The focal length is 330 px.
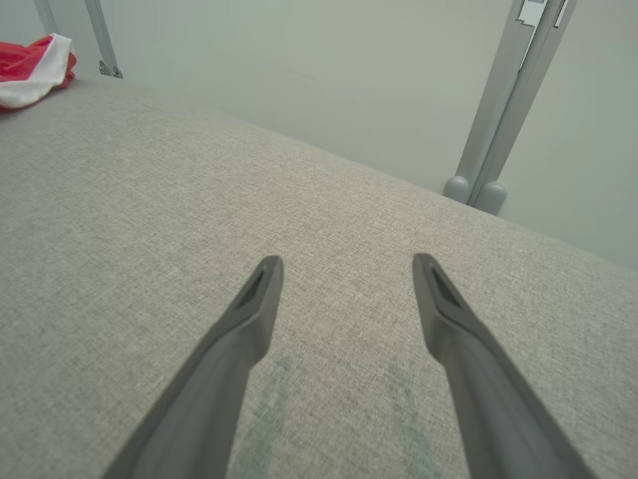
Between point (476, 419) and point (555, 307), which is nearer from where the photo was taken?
point (476, 419)

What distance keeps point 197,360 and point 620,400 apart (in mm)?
166

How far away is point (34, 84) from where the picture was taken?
1.120ft

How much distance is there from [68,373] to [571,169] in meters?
0.569

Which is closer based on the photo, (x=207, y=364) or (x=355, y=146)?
(x=207, y=364)

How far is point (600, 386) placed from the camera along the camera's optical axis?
13.1 cm

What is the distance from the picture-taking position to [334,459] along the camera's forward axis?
107 millimetres

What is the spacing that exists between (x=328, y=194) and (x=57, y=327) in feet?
0.544

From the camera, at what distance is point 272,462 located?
0.106m

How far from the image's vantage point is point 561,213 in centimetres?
47.7

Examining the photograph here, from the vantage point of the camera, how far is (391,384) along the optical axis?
12.7 centimetres

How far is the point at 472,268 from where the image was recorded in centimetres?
18.5

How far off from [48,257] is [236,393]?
6.36 inches

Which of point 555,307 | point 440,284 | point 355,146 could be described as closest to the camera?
point 440,284

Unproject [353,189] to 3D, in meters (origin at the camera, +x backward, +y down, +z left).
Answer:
(-0.247, -0.037, -0.027)

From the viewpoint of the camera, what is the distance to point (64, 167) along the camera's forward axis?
24.1 centimetres

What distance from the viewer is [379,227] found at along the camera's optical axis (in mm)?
209

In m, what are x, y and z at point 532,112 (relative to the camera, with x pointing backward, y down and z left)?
(-0.433, -0.175, -0.295)

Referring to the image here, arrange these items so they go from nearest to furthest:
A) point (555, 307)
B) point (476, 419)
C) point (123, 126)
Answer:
point (476, 419) → point (555, 307) → point (123, 126)

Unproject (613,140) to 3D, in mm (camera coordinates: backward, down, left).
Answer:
(-392, -128, -379)

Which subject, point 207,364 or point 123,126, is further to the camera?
point 123,126

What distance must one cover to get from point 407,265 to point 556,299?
0.271ft

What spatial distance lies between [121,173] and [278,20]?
469 millimetres
